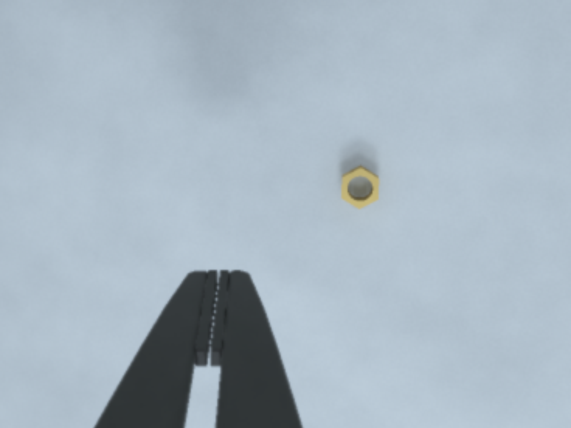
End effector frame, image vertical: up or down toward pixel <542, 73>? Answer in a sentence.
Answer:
Aiming the end effector at pixel <542, 73> requires, in the camera image, a move up.
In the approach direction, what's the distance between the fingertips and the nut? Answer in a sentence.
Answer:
In the gripper's forward direction, the gap from the tips to the nut measures 5.2 centimetres.
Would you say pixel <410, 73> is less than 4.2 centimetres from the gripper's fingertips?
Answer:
No
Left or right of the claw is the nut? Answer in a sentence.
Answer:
Measured against the claw, the nut lies right.
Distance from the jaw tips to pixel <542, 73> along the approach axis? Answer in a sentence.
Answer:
Ignoring sideways offset, pixel <542, 73> is ahead of the fingertips along the gripper's pointing direction by 5.6 centimetres.
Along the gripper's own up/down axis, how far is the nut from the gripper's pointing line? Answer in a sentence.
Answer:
The TCP, moving up or down in the tool frame to center on the nut, needs to go 0.1 centimetres up.
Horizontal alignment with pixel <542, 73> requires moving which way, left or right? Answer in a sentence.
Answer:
Measured against the claw, pixel <542, 73> lies right.
